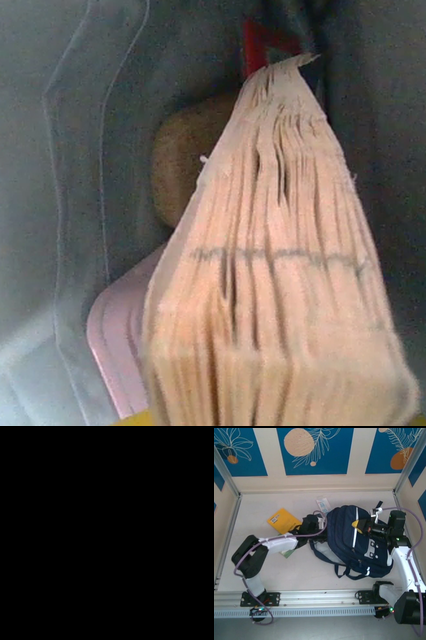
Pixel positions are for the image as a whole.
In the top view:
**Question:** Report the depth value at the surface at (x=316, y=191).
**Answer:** approx. 73 millimetres

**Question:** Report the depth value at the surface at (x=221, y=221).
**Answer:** approx. 69 millimetres

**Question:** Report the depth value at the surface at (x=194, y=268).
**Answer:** approx. 64 millimetres

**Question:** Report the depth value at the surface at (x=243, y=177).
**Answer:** approx. 75 millimetres

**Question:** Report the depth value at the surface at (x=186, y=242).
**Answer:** approx. 68 millimetres

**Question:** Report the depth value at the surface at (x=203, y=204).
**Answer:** approx. 72 millimetres

